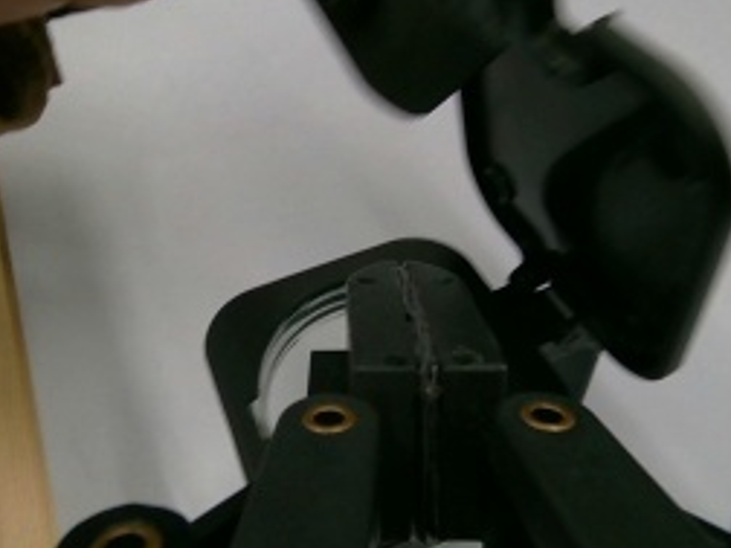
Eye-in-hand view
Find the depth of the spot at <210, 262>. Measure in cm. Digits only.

28

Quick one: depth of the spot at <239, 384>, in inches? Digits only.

6

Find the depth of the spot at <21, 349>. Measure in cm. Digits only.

25

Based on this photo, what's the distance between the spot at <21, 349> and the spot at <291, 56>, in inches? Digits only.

9

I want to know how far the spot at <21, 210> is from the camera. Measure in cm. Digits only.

30

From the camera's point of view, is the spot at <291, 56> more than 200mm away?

yep

